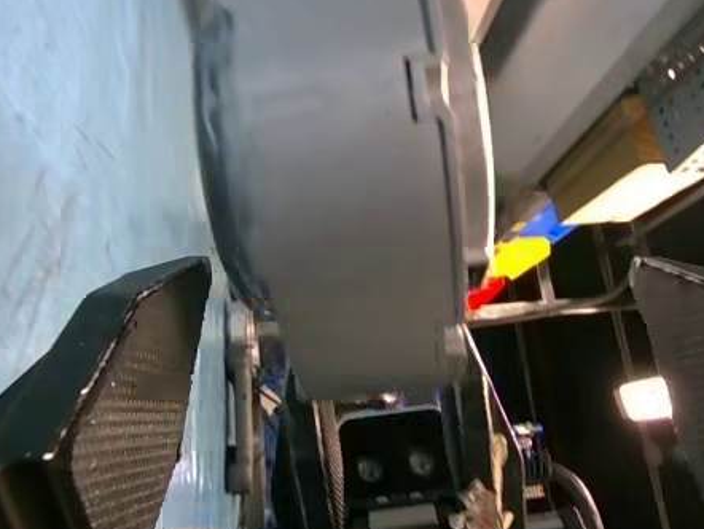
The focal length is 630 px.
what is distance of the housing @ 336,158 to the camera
3.0 in.
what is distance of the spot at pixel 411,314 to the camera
3.4 in.
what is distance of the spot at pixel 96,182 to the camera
11.4 in.
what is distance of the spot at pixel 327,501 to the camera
5.6 in.
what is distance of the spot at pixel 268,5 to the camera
3.1 in.
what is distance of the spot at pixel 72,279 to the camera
9.8 in.
